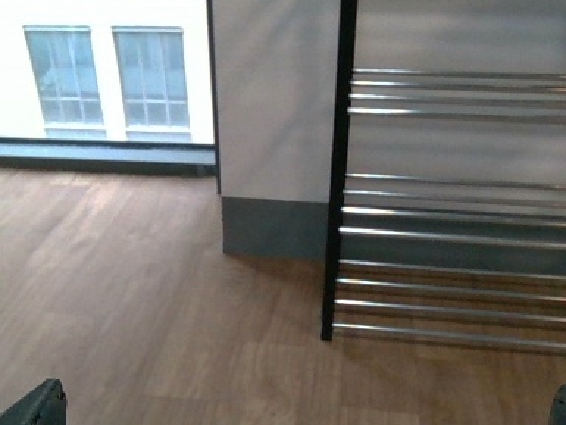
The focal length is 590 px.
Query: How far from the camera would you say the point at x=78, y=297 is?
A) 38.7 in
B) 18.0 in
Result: A)
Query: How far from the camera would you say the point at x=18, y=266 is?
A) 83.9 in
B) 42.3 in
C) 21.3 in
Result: B)
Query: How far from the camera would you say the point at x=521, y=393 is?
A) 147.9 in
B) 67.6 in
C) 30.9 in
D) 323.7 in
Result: C)
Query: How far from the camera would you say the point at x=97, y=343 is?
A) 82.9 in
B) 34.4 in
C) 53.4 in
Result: B)
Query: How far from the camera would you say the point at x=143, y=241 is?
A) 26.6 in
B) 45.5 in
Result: B)
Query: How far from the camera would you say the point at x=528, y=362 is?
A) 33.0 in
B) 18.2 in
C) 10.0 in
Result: A)
